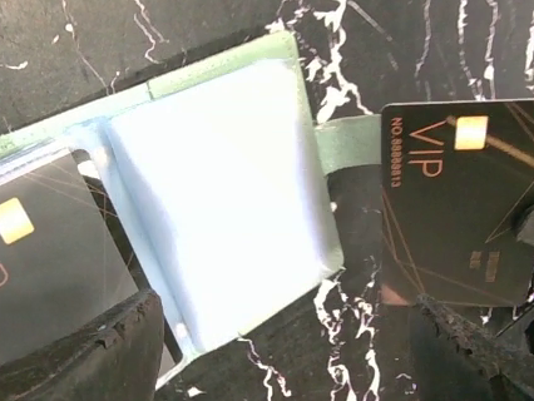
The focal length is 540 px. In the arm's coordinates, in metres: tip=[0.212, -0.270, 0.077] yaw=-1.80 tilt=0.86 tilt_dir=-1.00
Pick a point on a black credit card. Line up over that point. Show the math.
Black credit card: at (15, 258)
Spot straight below the gripper: (189, 254)
Offset right in the image ≈ -0.056 m
Offset up in the image ≈ 0.012 m
Image right, in the arm's axes = (cos(yaw), sin(yaw)) = (cos(-1.80), sin(-1.80)) = (-0.227, -0.974)
Image up, in the arm's axes = (-sin(yaw), cos(yaw)) = (0.974, -0.227)
Move = offset right · image right + offset up · image up = -0.056 · (-0.227, -0.974) + 0.012 · (0.974, -0.227) = (0.024, 0.052) m
Goal = tip + move = (0.212, -0.270) + (0.024, 0.052) = (0.236, -0.218) m
Length of the move = √(0.024² + 0.052²) = 0.057 m
Lined up before moving (within 0.02 m)? 0.057 ≥ 0.02, so no
